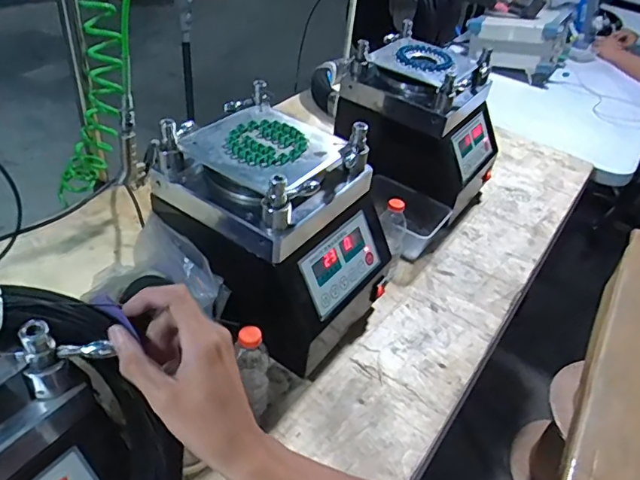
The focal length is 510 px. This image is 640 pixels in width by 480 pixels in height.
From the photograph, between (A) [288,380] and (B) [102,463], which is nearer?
(B) [102,463]

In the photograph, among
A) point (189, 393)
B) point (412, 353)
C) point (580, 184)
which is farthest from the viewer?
point (580, 184)

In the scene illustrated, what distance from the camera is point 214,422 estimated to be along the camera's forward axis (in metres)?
0.37

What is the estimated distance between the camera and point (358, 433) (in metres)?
0.66

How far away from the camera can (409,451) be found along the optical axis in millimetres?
653

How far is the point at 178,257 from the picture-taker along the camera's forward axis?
2.125ft

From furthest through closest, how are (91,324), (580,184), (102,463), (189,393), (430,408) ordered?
(580,184)
(430,408)
(102,463)
(91,324)
(189,393)

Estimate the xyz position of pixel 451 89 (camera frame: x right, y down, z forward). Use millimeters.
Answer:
(222, -256, 861)

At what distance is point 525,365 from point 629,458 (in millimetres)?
866

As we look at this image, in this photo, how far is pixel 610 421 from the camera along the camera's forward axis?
0.86 m

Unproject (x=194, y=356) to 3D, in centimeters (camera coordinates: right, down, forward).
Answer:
(-8.9, 8.3, 36.3)

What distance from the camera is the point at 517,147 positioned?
4.243ft

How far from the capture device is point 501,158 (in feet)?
4.11

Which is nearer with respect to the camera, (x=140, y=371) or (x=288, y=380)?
(x=140, y=371)

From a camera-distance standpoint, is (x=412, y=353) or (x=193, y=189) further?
(x=412, y=353)

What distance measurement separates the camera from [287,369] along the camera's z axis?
2.320ft

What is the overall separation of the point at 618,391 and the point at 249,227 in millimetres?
718

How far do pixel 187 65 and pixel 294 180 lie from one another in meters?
1.88

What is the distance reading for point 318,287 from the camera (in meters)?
0.65

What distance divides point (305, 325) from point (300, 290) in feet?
0.14

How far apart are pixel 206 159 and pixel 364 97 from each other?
0.42m

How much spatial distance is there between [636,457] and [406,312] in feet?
1.46

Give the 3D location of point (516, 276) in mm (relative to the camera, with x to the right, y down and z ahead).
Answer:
(362, 67, 935)
